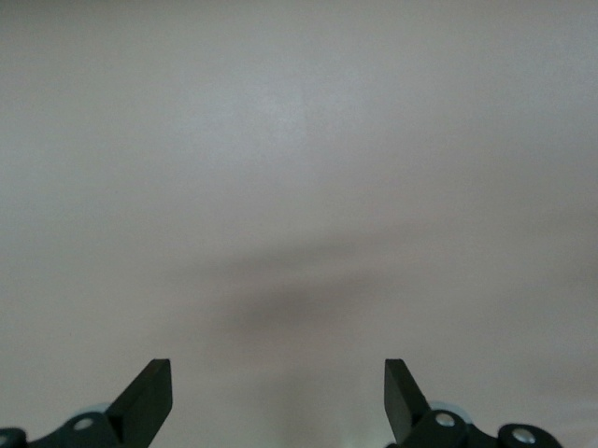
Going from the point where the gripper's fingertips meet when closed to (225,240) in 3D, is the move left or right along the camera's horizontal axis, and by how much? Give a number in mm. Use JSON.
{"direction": "left", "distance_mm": 115}

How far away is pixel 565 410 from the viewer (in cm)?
67.8

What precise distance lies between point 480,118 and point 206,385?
0.647 m

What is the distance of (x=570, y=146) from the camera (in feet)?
1.928

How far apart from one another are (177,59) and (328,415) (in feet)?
2.149

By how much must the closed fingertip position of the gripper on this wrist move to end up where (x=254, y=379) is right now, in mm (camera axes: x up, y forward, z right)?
(-207, 477, -74)

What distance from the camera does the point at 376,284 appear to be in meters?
0.618

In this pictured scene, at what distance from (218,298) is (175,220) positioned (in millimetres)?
147

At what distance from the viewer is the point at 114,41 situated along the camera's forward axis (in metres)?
0.534

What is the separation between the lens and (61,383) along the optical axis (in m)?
0.628

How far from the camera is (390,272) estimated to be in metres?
0.615

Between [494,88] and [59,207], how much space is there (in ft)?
2.354

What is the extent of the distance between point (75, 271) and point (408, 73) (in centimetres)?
62.4

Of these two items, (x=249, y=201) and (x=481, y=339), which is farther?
(x=481, y=339)

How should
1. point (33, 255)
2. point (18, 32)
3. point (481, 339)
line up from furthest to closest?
point (481, 339) → point (33, 255) → point (18, 32)

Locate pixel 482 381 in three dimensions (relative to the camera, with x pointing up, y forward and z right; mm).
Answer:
(-282, 660, 332)

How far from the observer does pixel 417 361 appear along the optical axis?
64.7 cm

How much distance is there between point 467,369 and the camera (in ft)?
2.146

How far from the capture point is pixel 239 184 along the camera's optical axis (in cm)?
57.9

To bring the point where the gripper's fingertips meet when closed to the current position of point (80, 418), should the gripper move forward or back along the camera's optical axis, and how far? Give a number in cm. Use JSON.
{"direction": "back", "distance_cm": 5.8}

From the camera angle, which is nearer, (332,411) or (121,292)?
(121,292)

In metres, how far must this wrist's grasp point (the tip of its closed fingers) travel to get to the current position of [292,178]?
0.440

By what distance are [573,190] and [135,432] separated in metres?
0.714

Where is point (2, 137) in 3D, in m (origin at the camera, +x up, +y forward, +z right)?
(0.139, 0.551, -0.459)

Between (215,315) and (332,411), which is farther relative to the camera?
(332,411)

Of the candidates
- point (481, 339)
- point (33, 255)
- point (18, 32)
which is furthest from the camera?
point (481, 339)

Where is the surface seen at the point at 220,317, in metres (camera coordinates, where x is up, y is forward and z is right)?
(-0.153, 0.618, -0.138)
